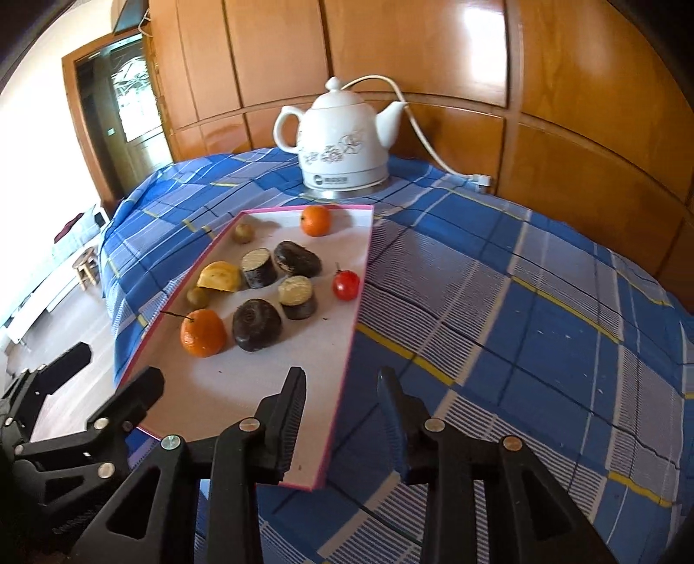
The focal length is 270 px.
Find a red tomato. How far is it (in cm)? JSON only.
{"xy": [345, 283], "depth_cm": 22.7}
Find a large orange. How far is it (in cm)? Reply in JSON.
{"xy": [203, 333], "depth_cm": 19.3}
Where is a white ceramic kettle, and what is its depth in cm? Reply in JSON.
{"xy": [343, 139], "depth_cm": 32.8}
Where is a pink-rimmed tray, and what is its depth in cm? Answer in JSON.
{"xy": [211, 392], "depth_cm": 18.6}
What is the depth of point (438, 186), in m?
0.406
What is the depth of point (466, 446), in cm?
6.5
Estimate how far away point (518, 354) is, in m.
0.190
